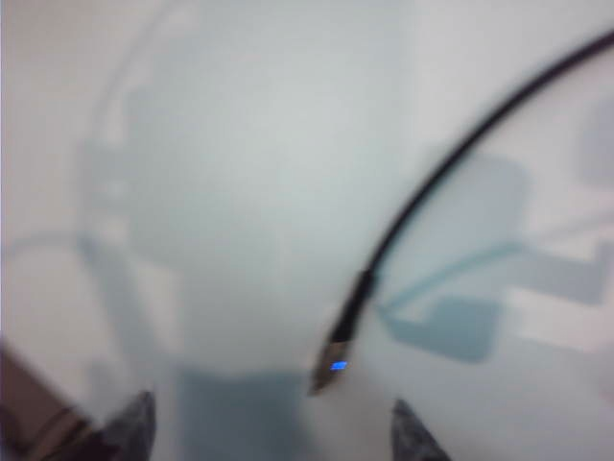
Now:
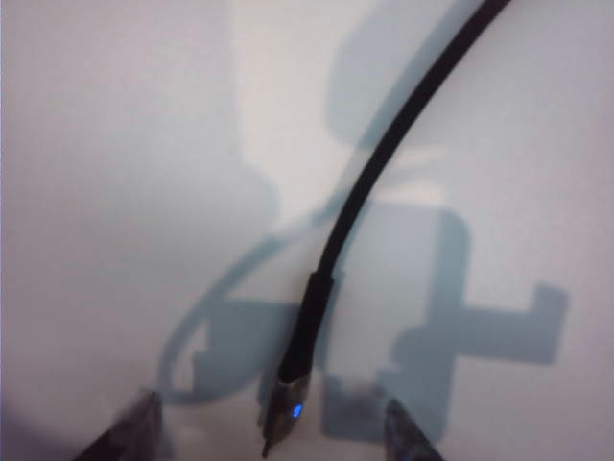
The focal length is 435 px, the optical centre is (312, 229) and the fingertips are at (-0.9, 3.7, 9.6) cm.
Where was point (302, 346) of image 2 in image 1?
[346, 322]
